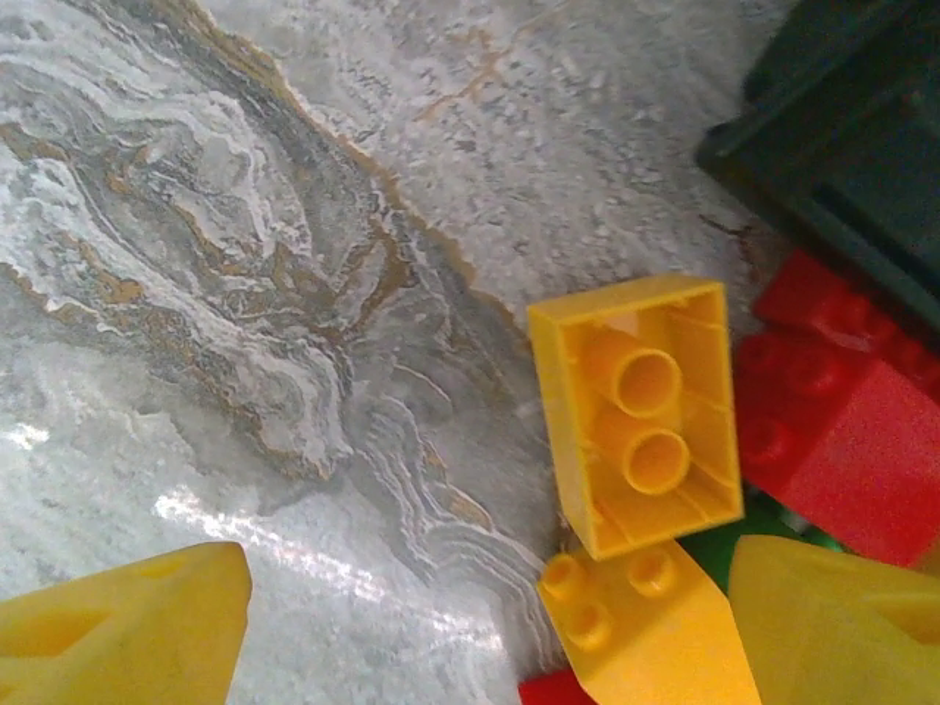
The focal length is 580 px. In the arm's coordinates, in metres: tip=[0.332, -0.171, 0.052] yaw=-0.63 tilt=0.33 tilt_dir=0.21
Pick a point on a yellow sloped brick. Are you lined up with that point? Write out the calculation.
Yellow sloped brick: pixel (638, 616)
Going straight down, the gripper lands at: (449, 481)
Gap right in the image ≈ 0.031 m
Gap up in the image ≈ -0.019 m
Image right, in the arm's axes = (cos(yaw), sin(yaw)) = (cos(-0.63), sin(-0.63)) = (0.808, -0.589)
Image up, in the arm's axes = (-sin(yaw), cos(yaw)) = (0.589, 0.808)
Move = gap right × image right + gap up × image up = 0.031 × (0.808, -0.589) + (-0.019) × (0.589, 0.808) = (0.014, -0.034) m
Goal = tip + move = (0.332, -0.171) + (0.014, -0.034) = (0.346, -0.205) m
Length of the move = √(0.014² + (-0.034)²) = 0.037 m
Lined up (within 0.02 m)? 0.037 ≥ 0.02, so no
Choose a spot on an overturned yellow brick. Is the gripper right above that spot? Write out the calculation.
Overturned yellow brick: pixel (638, 413)
Going straight down, the gripper lands at: (449, 481)
Gap right in the image ≈ 0.032 m
Gap up in the image ≈ 0.020 m
Image right, in the arm's axes = (cos(yaw), sin(yaw)) = (cos(-0.63), sin(-0.63)) = (0.808, -0.589)
Image up, in the arm's axes = (-sin(yaw), cos(yaw)) = (0.589, 0.808)
Move = gap right × image right + gap up × image up = 0.032 × (0.808, -0.589) + 0.020 × (0.589, 0.808) = (0.038, -0.003) m
Goal = tip + move = (0.332, -0.171) + (0.038, -0.003) = (0.370, -0.174) m
Length of the move = √(0.038² + (-0.003)²) = 0.038 m
Lined up (within 0.02 m)? 0.038 ≥ 0.02, so no
